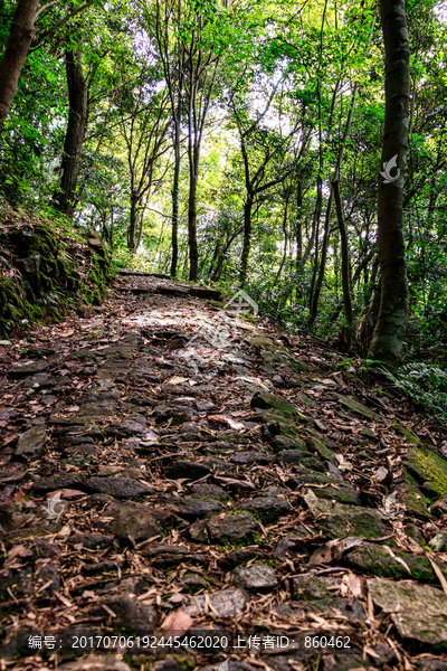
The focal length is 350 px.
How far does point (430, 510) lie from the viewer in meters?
2.04

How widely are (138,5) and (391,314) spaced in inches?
570

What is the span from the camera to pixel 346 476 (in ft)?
7.36

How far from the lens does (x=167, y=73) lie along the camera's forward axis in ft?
37.7

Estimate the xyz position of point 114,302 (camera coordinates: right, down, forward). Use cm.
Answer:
(-195, -59, 634)

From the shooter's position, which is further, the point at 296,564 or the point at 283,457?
the point at 283,457

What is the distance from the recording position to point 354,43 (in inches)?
254

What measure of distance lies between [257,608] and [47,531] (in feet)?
2.77

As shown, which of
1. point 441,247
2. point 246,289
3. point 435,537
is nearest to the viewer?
point 435,537

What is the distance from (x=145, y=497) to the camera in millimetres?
1687

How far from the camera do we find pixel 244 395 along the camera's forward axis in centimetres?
309

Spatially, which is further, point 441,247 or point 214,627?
point 441,247

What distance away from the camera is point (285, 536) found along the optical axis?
1.54 m

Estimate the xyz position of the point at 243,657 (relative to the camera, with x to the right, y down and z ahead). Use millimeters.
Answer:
(56, 917, 1012)

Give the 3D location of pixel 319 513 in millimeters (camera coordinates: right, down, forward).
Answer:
(454, 847, 1686)

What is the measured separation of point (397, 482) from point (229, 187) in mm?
16226

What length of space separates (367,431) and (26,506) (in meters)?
2.54

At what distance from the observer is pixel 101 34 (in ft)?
24.2

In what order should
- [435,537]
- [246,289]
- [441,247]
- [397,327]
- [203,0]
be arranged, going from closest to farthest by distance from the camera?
[435,537], [397,327], [203,0], [441,247], [246,289]

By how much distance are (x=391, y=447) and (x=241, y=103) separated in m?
13.7

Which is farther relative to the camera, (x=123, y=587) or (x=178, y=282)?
(x=178, y=282)

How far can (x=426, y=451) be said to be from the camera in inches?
118

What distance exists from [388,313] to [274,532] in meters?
3.66
